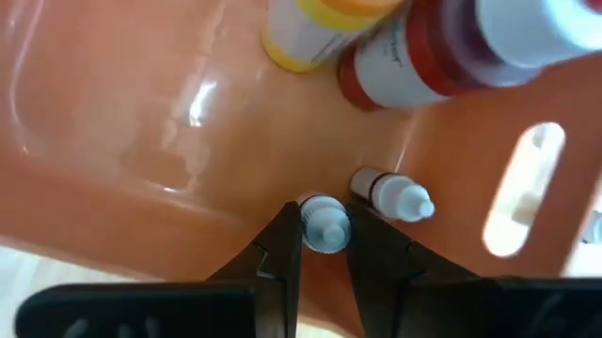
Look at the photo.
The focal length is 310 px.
[request] Compute the depth difference, the tiny white-capped food coloring bottle at column 324, row 225 minus the point at column 397, row 271. Give it in inches. Answer in a sentence.
[reply] The tiny white-capped food coloring bottle at column 324, row 225 is farther from the camera than the point at column 397, row 271 by 1.0 in.
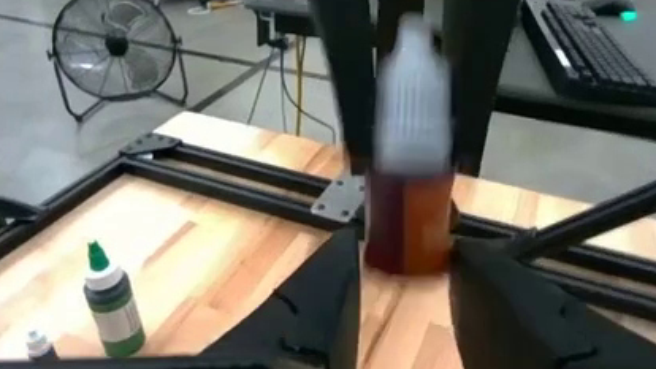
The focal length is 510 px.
[request] Compute the depth difference, the point at column 530, row 146 minus the point at column 235, row 268. Give it in inches. Answer in a sentence.
[reply] The point at column 530, row 146 is farther from the camera than the point at column 235, row 268 by 72.9 in.
